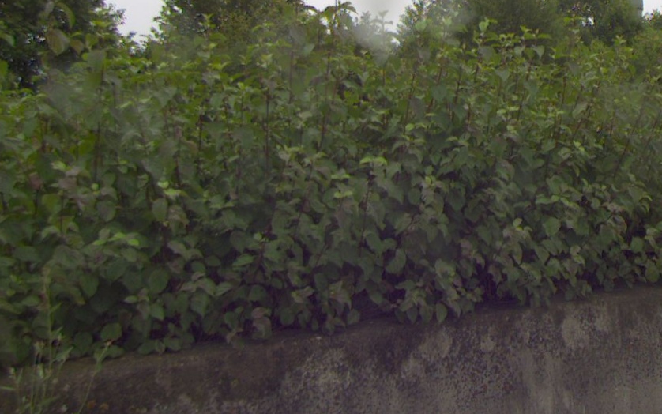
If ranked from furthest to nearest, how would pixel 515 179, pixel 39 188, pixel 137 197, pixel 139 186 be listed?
pixel 515 179 > pixel 137 197 > pixel 139 186 > pixel 39 188

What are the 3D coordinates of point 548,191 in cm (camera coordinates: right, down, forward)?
(81, -5, 284)

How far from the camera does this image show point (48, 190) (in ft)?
8.43

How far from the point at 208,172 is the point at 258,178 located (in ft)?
0.95

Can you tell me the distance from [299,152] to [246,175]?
0.37m

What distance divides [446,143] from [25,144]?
4.42 ft

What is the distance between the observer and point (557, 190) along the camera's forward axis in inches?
124

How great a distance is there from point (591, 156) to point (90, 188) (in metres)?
1.94

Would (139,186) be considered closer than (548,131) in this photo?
Yes

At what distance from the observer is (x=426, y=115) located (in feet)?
9.10

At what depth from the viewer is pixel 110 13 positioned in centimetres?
2798

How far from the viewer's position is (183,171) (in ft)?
9.05

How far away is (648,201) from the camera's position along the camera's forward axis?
315cm

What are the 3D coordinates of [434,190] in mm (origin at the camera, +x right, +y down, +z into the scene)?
(357, -57, 2658)

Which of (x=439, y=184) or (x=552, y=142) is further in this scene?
(x=552, y=142)

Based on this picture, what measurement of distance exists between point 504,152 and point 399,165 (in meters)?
0.58

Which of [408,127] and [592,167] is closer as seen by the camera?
[408,127]

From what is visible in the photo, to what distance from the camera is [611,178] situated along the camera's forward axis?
2992mm

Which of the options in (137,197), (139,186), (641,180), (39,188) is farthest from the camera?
(641,180)

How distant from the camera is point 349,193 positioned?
9.43 feet

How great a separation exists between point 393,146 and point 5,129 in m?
1.18

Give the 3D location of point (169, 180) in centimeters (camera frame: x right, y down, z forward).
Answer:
(-51, -9, 254)

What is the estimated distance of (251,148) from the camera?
2.53 m
